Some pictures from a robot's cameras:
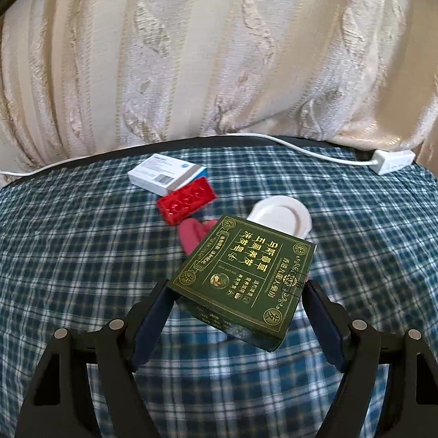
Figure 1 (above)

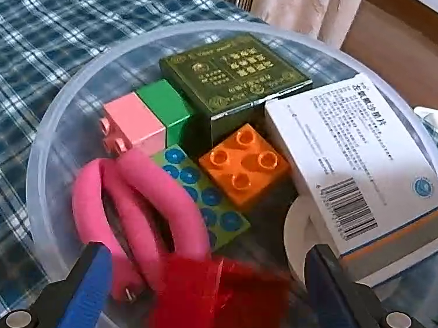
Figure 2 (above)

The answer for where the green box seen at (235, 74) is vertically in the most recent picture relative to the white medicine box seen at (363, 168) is up.
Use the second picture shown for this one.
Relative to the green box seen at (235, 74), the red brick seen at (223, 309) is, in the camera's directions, 0.01 m left, 0.10 m down and 0.08 m back.
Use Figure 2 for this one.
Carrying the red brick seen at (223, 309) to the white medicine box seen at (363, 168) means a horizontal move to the right in the frame.
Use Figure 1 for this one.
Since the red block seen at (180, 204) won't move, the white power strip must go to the left in the image to meet it.
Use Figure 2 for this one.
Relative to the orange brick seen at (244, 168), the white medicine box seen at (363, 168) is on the right in the image.
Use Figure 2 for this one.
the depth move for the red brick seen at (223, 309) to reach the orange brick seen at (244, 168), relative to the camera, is farther
